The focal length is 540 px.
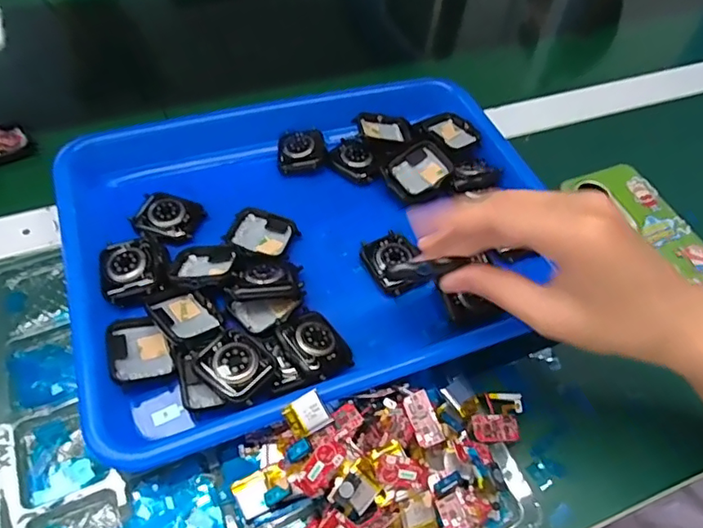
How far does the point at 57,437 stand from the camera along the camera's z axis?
30.2 cm

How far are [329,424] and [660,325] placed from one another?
6.59 inches

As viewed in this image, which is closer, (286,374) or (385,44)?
(286,374)

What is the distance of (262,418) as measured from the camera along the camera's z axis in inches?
11.15

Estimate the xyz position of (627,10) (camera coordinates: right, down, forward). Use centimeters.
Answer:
(58.1, -53.3, 112.8)

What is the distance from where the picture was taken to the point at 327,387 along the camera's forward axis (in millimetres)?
287

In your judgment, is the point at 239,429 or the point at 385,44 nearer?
the point at 239,429

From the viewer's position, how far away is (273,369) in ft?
0.99

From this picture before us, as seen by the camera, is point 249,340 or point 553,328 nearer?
point 553,328

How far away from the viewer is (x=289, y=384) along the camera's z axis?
308 millimetres

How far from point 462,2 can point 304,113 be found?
131.5 centimetres

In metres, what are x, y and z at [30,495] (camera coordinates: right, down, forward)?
(-0.168, 0.121, 0.281)

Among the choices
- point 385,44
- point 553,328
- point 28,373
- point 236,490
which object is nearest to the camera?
point 553,328

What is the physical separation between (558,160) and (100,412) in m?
0.55

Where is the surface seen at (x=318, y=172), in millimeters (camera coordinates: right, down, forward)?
(-25, -70, 411)

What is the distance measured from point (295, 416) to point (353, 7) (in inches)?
92.24

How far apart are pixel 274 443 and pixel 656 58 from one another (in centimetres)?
124.5

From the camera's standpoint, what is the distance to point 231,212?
1.261 ft

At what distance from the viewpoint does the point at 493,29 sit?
153.1 cm

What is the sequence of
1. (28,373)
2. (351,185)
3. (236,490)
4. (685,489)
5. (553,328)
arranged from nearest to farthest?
(553,328), (236,490), (28,373), (351,185), (685,489)

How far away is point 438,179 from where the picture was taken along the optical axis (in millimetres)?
406

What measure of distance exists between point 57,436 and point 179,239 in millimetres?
138

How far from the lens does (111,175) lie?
1.294 feet
